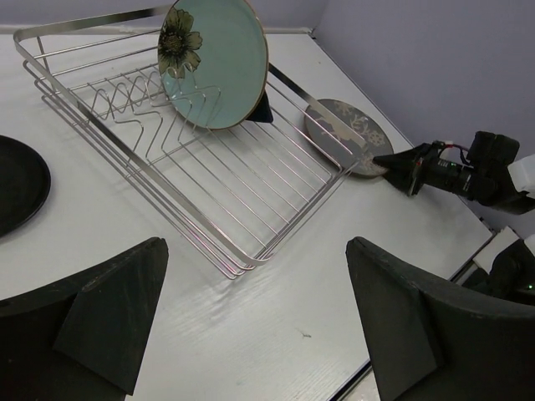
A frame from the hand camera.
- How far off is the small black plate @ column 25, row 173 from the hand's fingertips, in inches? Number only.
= 15.2
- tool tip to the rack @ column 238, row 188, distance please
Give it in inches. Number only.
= 14.5
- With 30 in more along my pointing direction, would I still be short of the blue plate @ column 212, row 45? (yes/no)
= no
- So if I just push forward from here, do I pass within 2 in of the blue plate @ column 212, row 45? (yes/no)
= no
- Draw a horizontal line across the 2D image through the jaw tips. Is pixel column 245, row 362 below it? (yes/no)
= yes
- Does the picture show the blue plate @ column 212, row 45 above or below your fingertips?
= above
